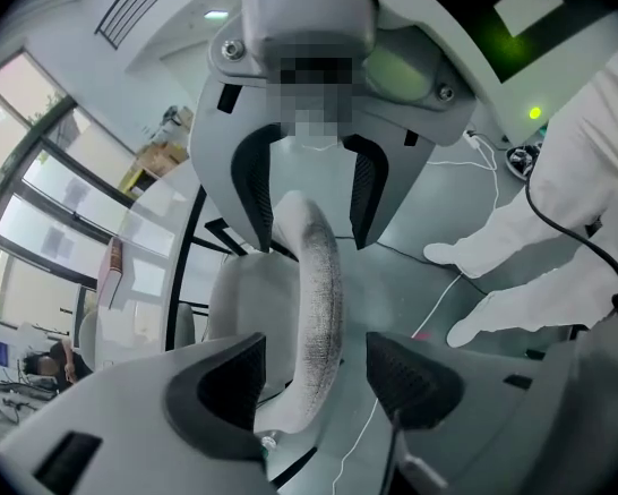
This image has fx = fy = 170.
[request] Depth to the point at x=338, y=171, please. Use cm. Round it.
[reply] About 123 cm
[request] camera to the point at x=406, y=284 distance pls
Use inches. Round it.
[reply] About 30 in
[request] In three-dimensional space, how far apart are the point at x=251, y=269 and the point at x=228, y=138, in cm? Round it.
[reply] About 52 cm
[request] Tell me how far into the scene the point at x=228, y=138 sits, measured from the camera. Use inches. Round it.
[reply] About 3 in
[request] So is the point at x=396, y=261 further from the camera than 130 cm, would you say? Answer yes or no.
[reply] No
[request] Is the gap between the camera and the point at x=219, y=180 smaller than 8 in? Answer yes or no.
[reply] Yes
